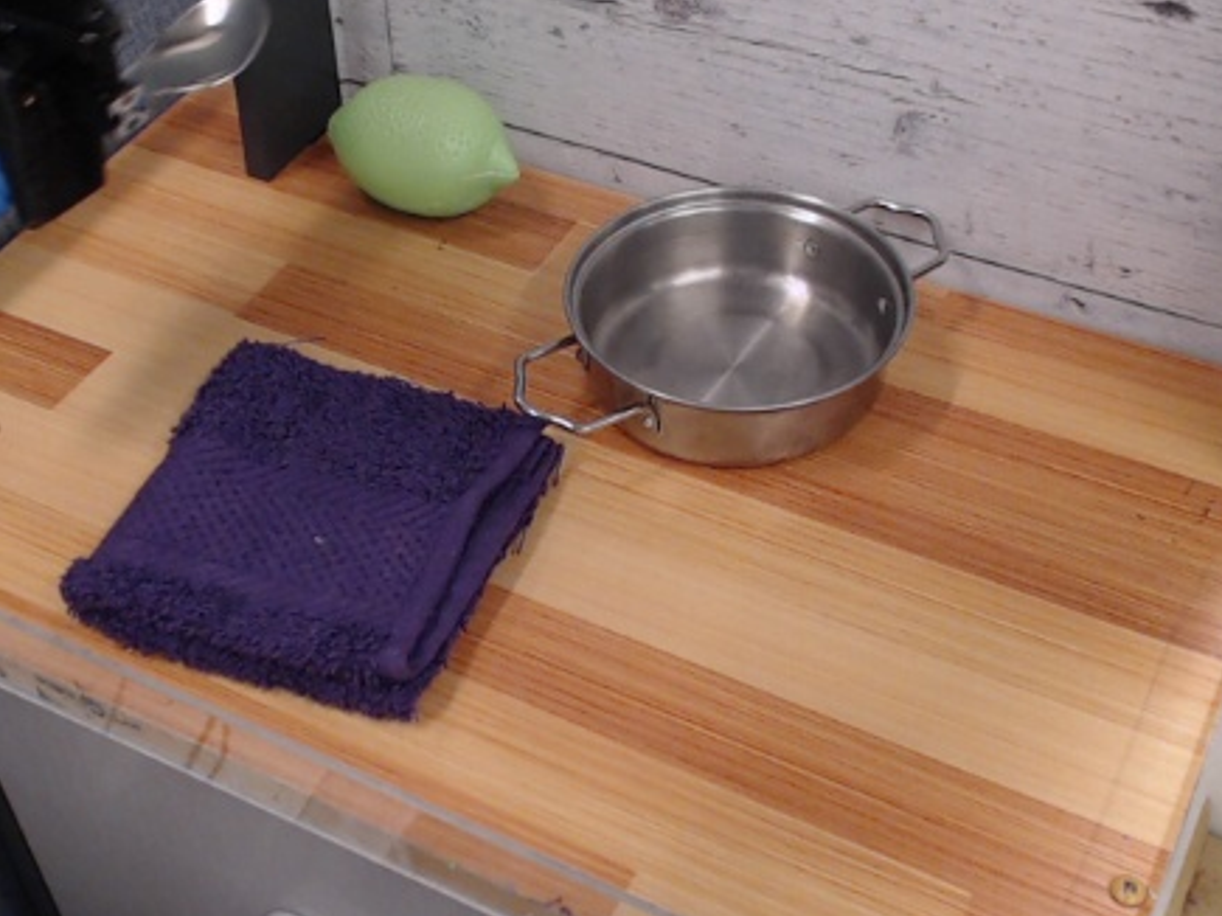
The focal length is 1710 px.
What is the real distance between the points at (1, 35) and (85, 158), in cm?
3.8
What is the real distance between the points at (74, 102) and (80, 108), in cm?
0.2
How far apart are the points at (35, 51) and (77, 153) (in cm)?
4.1
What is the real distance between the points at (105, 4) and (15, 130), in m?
0.041
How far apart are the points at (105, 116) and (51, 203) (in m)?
0.041
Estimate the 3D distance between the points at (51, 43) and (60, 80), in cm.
0.9
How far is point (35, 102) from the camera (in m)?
0.417
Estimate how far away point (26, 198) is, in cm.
43.9
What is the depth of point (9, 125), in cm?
42.0
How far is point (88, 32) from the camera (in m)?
0.395
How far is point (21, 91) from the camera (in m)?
0.412
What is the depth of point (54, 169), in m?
0.444
